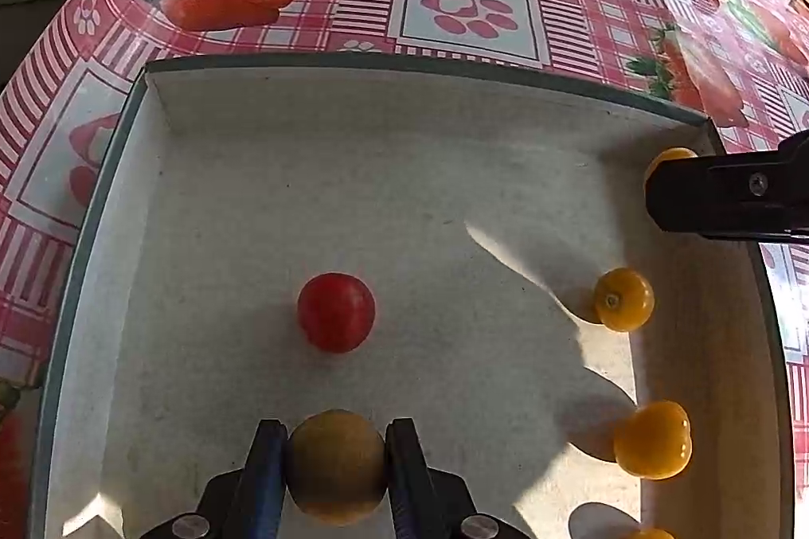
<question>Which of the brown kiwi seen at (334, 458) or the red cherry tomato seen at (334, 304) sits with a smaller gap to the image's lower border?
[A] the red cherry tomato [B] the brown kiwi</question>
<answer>[B]</answer>
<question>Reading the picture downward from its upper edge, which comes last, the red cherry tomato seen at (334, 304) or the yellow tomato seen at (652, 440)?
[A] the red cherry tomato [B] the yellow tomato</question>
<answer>[B]</answer>
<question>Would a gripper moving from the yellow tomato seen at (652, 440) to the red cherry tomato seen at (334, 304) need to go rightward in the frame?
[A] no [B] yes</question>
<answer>[A]</answer>
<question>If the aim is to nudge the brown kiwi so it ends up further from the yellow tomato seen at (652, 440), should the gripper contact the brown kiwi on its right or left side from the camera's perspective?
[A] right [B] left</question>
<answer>[A]</answer>
